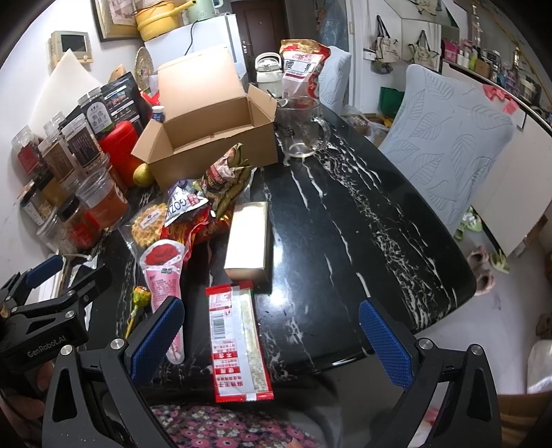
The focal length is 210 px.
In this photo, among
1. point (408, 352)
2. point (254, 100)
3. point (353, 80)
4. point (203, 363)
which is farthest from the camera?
point (353, 80)

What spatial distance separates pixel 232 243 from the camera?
24.4 centimetres

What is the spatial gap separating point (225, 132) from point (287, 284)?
18.03 inches

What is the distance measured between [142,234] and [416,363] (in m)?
0.357

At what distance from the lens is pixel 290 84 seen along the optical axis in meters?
0.443

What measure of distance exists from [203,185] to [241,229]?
0.089 m

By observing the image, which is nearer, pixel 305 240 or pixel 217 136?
pixel 305 240

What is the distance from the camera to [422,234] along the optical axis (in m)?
0.258

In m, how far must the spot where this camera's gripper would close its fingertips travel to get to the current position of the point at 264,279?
0.112

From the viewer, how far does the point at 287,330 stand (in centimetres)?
21.2

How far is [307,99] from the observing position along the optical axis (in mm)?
354

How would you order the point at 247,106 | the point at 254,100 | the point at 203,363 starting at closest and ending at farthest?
1. the point at 203,363
2. the point at 254,100
3. the point at 247,106

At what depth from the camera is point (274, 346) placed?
20.2cm

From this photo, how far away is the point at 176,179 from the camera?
0.354 m

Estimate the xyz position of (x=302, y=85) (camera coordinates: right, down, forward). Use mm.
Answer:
(73, -363, 420)

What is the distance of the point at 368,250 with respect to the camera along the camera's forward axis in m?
0.258

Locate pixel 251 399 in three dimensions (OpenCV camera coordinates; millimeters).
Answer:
(-20, 162, 163)

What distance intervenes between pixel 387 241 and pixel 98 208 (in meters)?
0.491

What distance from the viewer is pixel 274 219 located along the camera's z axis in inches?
12.21

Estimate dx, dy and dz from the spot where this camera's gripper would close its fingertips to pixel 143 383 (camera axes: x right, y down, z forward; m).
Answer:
(-0.051, 0.021, -0.074)

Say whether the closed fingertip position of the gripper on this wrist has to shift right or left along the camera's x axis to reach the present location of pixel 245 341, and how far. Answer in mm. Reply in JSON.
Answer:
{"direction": "left", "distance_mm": 28}

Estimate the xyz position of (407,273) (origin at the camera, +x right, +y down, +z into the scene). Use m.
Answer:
(0.173, 0.049, 0.228)

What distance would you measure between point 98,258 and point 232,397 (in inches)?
13.79

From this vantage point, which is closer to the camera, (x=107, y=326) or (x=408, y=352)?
(x=408, y=352)

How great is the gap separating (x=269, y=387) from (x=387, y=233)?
0.246 meters

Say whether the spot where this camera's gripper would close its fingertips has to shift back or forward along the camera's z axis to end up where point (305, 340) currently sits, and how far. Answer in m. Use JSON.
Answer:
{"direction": "forward", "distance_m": 0.073}

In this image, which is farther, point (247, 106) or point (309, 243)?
point (247, 106)
